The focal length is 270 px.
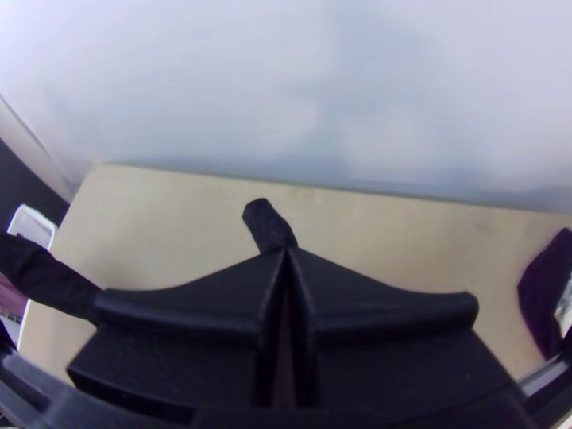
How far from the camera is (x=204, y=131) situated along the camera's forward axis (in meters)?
0.435

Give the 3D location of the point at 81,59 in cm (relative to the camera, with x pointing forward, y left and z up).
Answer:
(31.1, 35.6, 25.0)

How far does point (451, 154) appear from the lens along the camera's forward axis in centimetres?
35.7

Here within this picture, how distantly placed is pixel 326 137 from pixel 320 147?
2.5 cm

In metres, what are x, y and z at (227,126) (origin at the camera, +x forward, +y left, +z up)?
(0.414, 0.094, 0.139)

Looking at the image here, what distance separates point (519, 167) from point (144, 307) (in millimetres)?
520

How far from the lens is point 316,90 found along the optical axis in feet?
1.054

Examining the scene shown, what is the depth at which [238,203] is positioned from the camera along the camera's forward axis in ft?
1.509

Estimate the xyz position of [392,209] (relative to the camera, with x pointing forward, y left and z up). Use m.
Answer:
(0.399, -0.163, 0.005)

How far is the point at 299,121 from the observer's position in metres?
0.377

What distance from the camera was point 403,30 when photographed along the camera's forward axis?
0.721ft

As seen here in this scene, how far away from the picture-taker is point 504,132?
28.9 cm

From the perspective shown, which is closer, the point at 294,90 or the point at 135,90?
the point at 294,90

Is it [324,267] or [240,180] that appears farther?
[240,180]

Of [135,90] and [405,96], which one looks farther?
[135,90]

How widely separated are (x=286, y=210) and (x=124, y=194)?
0.371 m

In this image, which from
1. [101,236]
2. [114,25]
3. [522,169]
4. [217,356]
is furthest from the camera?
[101,236]

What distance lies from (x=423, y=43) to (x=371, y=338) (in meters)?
0.307

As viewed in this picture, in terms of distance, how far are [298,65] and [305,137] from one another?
0.416 ft

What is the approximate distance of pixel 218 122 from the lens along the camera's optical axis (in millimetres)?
410

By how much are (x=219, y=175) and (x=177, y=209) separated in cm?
11.6

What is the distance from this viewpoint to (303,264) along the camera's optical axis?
0.079 metres

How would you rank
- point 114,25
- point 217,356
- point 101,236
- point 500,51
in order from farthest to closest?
point 101,236, point 114,25, point 500,51, point 217,356
